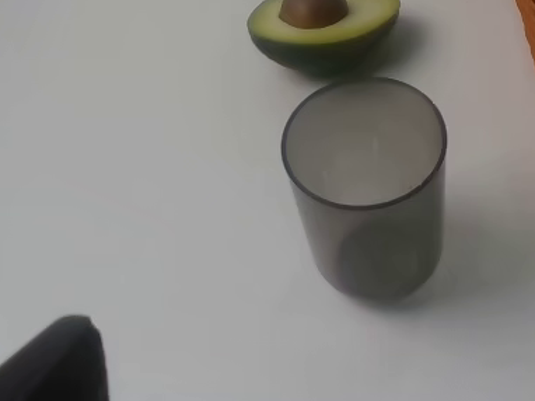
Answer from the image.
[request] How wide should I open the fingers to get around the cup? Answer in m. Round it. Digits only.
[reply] 0.05
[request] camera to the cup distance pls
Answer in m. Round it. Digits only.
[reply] 0.29
